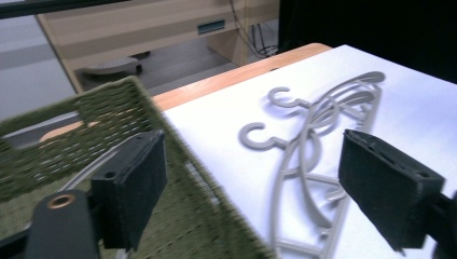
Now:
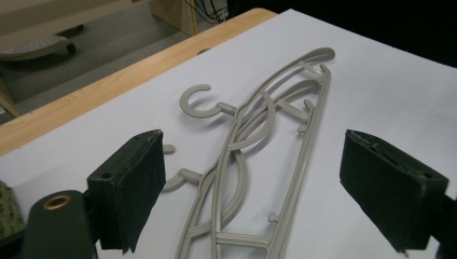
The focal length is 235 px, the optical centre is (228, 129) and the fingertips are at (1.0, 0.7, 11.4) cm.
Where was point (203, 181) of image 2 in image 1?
[289, 145]
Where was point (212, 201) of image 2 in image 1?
[299, 155]
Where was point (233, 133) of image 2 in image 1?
[308, 119]
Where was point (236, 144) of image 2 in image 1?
[312, 124]
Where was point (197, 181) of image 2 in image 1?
[284, 145]
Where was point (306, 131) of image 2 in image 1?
[363, 124]
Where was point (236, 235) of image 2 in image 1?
[319, 177]
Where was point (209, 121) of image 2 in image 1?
[288, 112]
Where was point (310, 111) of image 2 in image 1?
[366, 113]
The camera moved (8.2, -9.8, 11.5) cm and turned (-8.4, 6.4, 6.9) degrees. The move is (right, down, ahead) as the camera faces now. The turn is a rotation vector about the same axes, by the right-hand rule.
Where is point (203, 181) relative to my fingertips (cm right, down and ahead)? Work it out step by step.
Match in image 1: (289, 145)
Lens distortion: small
Corrected for the turn = (289, 145) rotated by (8.4, -6.4, -6.9) degrees = (261, 105)
Disparity in y = 105 - 181 = -76 px
Pixels from centre = 105 - 129 = -24 px
Depth = (focal length · move down - pixels from centre · move ahead) / disparity = (235 · (-9.8) - (-24) · 11.5) / (-76) = (-2303 - (-276)) / (-76) = -2027 / (-76) = 26.7 cm
Right of the camera = (x - centre x) · depth / focal length = (203 - 228) · 26.7 / 235 = -2.8 cm
Down from the camera = (y - centre y) · depth / focal length = (181 - 129) · 26.7 / 235 = 5.9 cm
From the fingertips = (right, down, depth) - fingertips = (-2.8, 5.9, 26.7) - (1.0, 0.7, 11.4) = (-3.8, 5.2, 15.3) cm
Between the fingers? no
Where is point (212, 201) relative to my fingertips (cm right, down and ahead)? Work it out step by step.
Match in image 1: (299, 155)
Lens distortion: small
Corrected for the turn = (299, 155) rotated by (8.4, -6.4, -6.9) degrees = (271, 113)
Disparity in y = 113 - 201 = -88 px
Pixels from centre = 113 - 129 = -16 px
Depth = (focal length · move down - pixels from centre · move ahead) / disparity = (235 · (-9.8) - (-16) · 11.5) / (-88) = (-2303 - (-184)) / (-88) = -2119 / (-88) = 24.1 cm
Right of the camera = (x - centre x) · depth / focal length = (212 - 228) · 24.1 / 235 = -1.6 cm
Down from the camera = (y - centre y) · depth / focal length = (201 - 129) · 24.1 / 235 = 7.4 cm
From the fingertips = (right, down, depth) - fingertips = (-1.6, 7.4, 24.1) - (1.0, 0.7, 11.4) = (-2.6, 6.7, 12.7) cm
Between the fingers? no
